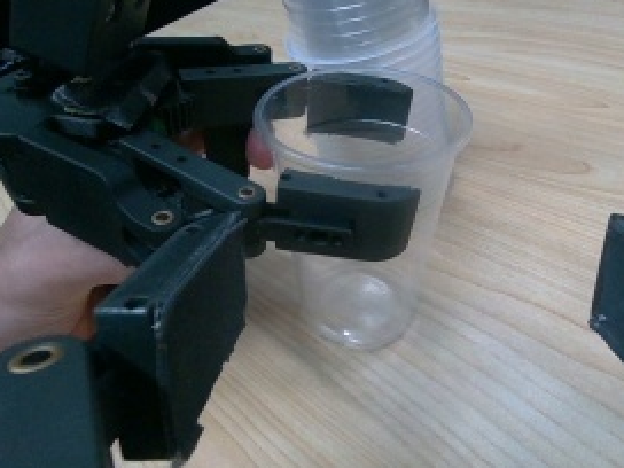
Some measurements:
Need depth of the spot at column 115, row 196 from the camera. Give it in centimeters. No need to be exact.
About 13 cm from the camera.
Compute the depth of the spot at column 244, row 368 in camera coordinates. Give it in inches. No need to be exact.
9 in, roughly.
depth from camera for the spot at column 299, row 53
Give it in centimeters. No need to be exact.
Its depth is about 22 cm.
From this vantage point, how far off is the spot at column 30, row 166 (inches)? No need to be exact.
Roughly 6 in.
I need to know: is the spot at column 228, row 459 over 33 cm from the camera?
No
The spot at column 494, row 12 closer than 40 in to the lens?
Yes
